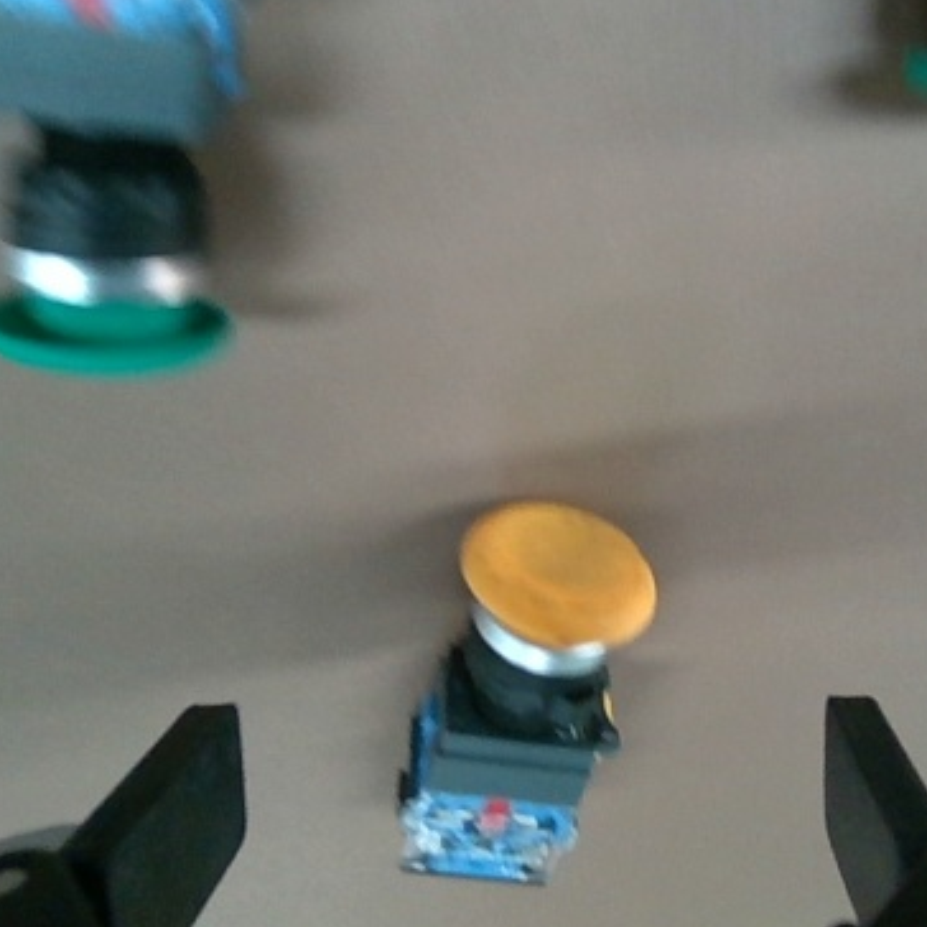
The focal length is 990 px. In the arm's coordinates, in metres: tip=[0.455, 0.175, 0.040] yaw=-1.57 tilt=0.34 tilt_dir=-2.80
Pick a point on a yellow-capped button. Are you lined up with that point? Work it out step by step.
Yellow-capped button: pixel (556, 574)
Where the gripper would land: (531, 639)
Error right in the image ≈ 0.006 m
Error up in the image ≈ 0.008 m
Image right, in the arm's axes = (cos(yaw), sin(yaw)) = (cos(-1.57), sin(-1.57)) = (0.001, -1.000)
Image up, in the arm's axes = (-sin(yaw), cos(yaw)) = (1.000, 0.001)
Move = error right × image right + error up × image up = 0.006 × (0.001, -1.000) + 0.008 × (1.000, 0.001) = (0.008, -0.006) m
Goal = tip + move = (0.455, 0.175) + (0.008, -0.006) = (0.463, 0.169) m
Length of the move = √(0.008² + (-0.006)²) = 0.010 m
Lined up (within 0.02 m)? 0.010 < 0.02, so yes
